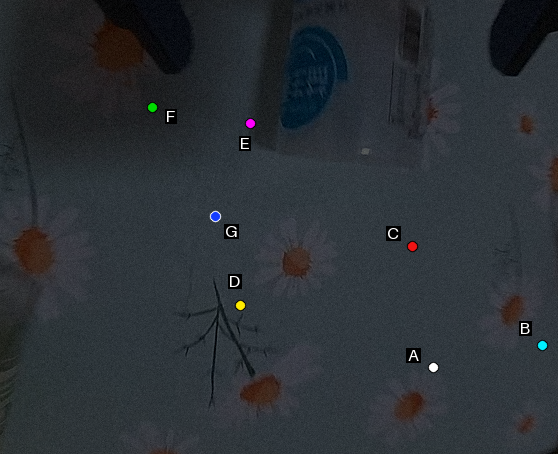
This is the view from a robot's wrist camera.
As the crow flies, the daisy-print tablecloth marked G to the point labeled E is 46 mm.
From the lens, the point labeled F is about 168 mm away.
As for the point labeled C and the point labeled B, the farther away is the point labeled B.
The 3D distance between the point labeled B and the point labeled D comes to 239 mm.
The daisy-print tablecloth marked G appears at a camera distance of 182 mm.
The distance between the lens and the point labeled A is 227 mm.
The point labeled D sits 192 mm from the camera.
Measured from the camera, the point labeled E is 178 mm away.
